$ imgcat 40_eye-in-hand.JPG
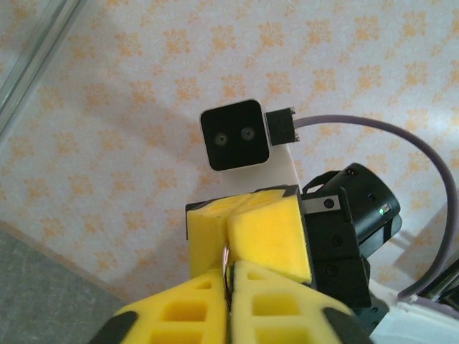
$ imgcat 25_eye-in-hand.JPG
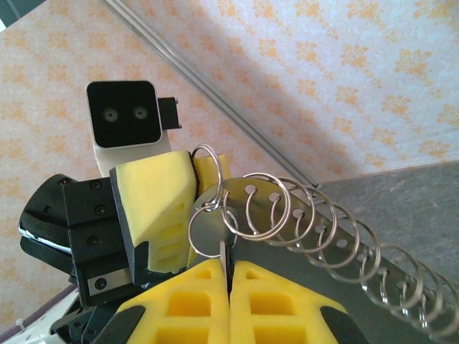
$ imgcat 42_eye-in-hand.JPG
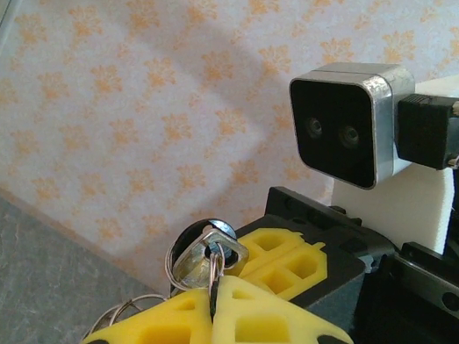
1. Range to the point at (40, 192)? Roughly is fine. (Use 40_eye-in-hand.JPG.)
~24in
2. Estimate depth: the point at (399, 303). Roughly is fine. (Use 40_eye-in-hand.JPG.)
~12in
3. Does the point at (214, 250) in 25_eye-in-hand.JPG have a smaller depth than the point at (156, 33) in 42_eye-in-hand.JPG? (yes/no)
yes
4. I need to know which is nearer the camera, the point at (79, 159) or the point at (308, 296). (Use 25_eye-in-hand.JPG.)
the point at (308, 296)
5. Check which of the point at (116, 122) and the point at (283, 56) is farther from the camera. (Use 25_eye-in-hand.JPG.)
the point at (283, 56)
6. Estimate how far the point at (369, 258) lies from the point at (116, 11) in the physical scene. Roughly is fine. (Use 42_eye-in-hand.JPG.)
~21in
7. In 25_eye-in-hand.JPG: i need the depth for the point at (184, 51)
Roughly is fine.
~32in
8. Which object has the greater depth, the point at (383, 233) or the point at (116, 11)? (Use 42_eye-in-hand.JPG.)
the point at (116, 11)
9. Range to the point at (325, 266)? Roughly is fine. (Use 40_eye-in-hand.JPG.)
~6in
